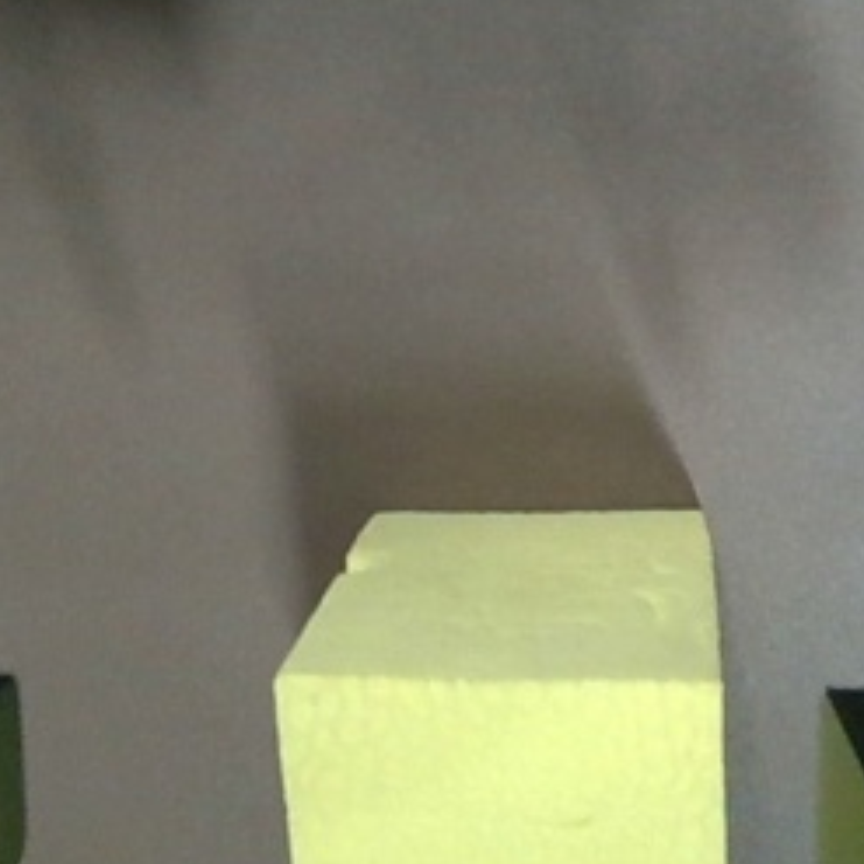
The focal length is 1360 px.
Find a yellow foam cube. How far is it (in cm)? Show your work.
Position in the image: (501, 687)
Endpoints: (288, 802), (722, 785)
Apparent span = √((722 − 288)² + (802 − 785)²) = 434 px
Real span ≈ 5.6 cm
Depth = focal length × real span ÷ apparent span = 1360 × 5.6 ÷ 434 = 17.5 cm
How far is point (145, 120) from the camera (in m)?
0.234
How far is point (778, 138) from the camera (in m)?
0.221
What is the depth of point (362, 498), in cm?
24.0
